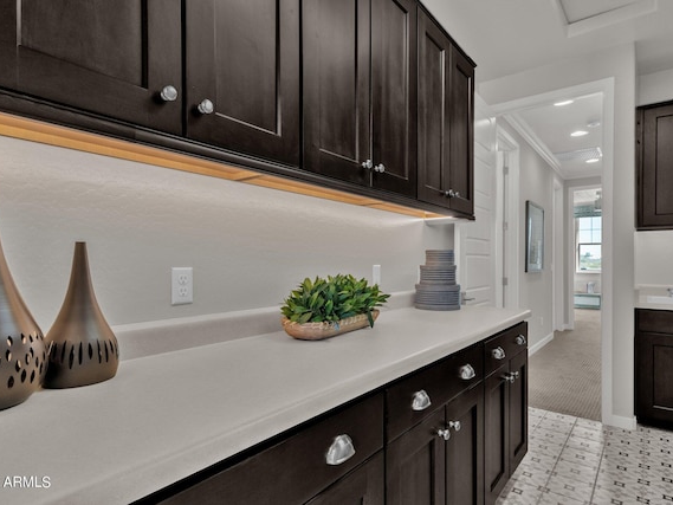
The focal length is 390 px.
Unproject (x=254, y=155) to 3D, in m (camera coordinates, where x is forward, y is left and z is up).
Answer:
(1.02, 0.21, 0.25)

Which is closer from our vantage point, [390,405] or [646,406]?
[390,405]

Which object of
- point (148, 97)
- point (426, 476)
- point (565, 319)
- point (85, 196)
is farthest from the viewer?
point (565, 319)

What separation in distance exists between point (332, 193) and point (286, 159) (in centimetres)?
45

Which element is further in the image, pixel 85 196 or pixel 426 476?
pixel 426 476

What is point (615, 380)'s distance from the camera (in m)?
2.72

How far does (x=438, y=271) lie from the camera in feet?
6.88

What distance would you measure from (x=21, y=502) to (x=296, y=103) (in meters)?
1.02

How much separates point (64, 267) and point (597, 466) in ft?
9.02

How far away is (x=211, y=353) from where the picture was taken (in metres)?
1.12

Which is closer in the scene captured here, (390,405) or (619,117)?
(390,405)

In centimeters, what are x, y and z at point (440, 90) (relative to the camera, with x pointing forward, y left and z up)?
(187, -50, 78)

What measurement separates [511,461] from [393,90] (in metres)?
1.77

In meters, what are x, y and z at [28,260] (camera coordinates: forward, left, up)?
(0.91, 0.70, -0.02)

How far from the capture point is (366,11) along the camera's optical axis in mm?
1410

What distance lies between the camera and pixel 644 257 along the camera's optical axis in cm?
326

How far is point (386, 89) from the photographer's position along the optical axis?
59.5 inches

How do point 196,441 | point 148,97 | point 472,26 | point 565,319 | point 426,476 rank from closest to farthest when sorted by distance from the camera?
1. point 196,441
2. point 148,97
3. point 426,476
4. point 472,26
5. point 565,319

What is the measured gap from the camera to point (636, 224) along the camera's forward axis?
2868mm

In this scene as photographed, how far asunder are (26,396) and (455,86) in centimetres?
208

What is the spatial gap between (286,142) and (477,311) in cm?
142

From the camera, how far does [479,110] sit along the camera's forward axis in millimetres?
2391

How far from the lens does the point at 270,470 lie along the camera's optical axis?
0.70 meters
